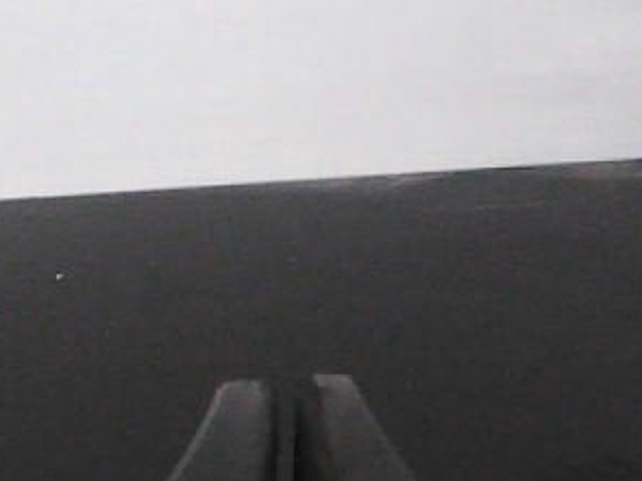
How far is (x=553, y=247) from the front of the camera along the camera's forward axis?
2.382 ft

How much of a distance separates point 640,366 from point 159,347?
0.273 m

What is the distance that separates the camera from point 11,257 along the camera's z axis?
70.0 cm

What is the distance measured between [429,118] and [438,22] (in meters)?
0.078

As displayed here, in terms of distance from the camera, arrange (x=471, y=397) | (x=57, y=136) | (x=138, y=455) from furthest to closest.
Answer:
(x=57, y=136) → (x=471, y=397) → (x=138, y=455)

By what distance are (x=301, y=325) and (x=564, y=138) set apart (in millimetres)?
334

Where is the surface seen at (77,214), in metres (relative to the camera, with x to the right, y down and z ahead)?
(-0.172, -0.018, 0.748)

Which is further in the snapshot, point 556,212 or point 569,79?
point 569,79

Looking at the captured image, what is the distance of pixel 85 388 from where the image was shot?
1.931 feet

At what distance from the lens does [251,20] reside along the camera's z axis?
2.572 ft

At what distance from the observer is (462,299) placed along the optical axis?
0.672 meters

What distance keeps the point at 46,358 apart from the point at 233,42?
295 millimetres

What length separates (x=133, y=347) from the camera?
2.034ft

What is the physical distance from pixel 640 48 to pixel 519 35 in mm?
98

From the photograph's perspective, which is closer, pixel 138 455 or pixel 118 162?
pixel 138 455

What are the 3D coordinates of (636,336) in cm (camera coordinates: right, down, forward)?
(18.5, 5.6, 64.6)

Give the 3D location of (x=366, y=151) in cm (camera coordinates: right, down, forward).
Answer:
(3.5, -7.0, 85.0)

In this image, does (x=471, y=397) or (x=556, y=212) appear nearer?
(x=471, y=397)

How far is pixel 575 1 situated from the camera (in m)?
0.811

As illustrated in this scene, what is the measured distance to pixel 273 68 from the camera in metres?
0.805

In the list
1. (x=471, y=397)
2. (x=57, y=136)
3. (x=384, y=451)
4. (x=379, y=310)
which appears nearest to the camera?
(x=384, y=451)

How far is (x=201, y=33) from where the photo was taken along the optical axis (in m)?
0.784

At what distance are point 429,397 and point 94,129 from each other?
1.192 ft
